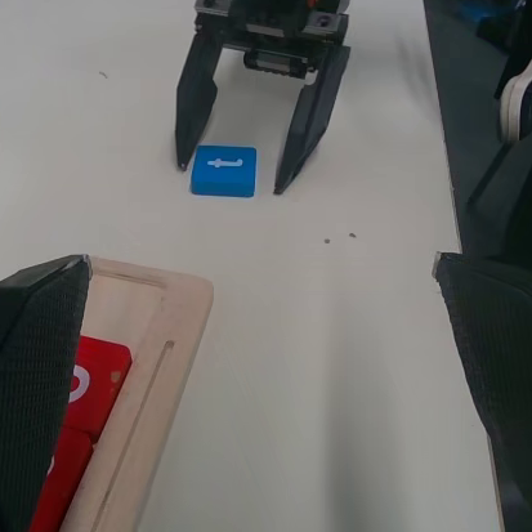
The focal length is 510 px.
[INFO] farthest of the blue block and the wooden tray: blue block
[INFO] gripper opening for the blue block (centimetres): 3.0
